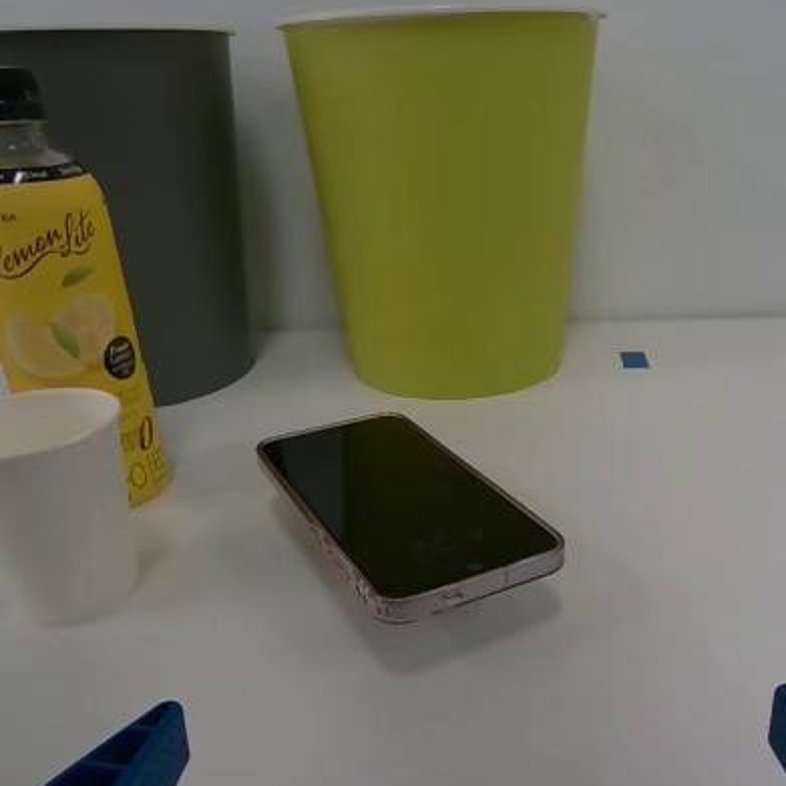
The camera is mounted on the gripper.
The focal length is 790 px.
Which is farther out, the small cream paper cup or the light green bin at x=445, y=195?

Between the small cream paper cup and the light green bin at x=445, y=195, the more distant from the lens is the light green bin.

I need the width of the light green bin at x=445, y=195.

The real-world width of the light green bin at x=445, y=195 is close to 17.0 cm.

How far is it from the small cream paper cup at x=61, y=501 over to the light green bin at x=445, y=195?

The straight-line distance between the small cream paper cup and the light green bin at x=445, y=195 is 28.5 cm.

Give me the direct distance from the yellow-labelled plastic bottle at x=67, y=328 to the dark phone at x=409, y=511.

The distance separating the yellow-labelled plastic bottle and the dark phone is roughly 18.5 cm.

